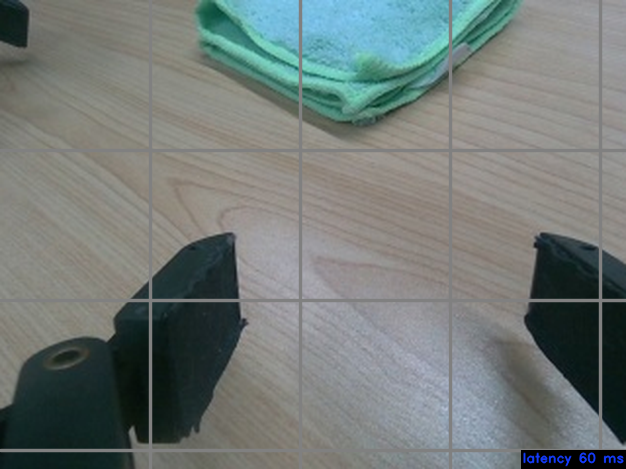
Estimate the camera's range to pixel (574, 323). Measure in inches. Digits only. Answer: 3.0
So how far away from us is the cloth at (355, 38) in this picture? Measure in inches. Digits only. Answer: 7.3
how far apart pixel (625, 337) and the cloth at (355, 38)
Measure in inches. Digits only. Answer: 6.4
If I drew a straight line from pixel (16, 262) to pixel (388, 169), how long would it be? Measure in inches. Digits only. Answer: 5.4
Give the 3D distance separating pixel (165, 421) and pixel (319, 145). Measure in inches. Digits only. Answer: 4.9
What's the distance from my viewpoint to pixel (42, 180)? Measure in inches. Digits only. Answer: 7.4
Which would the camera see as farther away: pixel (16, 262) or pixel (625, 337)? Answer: pixel (16, 262)
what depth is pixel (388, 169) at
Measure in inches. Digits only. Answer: 6.2
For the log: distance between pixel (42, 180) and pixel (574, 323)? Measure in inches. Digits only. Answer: 7.9
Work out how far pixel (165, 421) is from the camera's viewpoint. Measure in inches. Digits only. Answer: 2.7
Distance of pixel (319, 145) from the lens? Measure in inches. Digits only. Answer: 6.8
